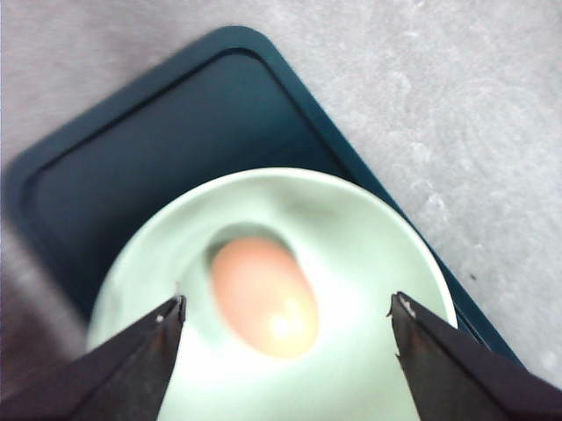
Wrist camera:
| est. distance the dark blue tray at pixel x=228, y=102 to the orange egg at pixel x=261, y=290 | 4.2 inches |
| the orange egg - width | 1.6 inches |
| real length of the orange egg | 2.4 inches |
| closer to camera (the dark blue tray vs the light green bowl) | the light green bowl |
